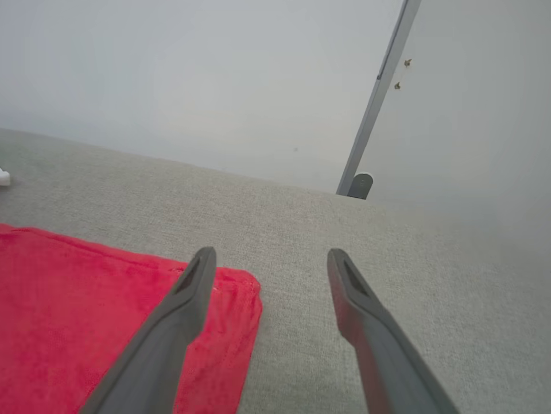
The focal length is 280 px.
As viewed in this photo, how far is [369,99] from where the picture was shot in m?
0.48

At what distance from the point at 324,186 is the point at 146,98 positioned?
380 mm

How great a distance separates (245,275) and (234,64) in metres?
0.38

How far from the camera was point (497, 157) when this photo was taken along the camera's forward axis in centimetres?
58.2

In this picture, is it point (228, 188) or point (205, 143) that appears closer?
point (228, 188)

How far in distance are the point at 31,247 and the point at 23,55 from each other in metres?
0.49

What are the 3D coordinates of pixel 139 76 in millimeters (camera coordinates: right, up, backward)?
(-239, 229, -509)

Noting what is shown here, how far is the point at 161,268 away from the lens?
0.737 ft

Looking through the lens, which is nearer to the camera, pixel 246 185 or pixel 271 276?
pixel 271 276

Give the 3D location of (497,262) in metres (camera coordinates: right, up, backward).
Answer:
(0.252, -0.063, -0.318)

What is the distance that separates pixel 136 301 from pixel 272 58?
16.22 inches

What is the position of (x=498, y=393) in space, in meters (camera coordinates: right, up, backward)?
(0.167, -0.138, -0.198)

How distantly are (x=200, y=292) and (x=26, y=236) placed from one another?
23.9 centimetres

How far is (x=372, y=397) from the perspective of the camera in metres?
0.07

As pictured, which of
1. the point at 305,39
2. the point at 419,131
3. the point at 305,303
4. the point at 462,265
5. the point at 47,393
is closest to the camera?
the point at 47,393

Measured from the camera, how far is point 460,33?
468 millimetres

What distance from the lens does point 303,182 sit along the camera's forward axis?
1.966ft

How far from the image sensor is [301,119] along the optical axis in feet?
1.70

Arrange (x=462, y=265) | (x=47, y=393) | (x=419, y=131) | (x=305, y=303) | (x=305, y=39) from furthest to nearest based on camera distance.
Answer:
(x=419, y=131) > (x=305, y=39) > (x=462, y=265) > (x=305, y=303) > (x=47, y=393)

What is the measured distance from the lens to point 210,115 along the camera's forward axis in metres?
0.54

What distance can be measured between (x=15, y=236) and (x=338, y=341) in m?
0.28

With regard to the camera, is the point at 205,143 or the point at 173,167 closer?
the point at 173,167

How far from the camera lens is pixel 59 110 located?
1.867 feet
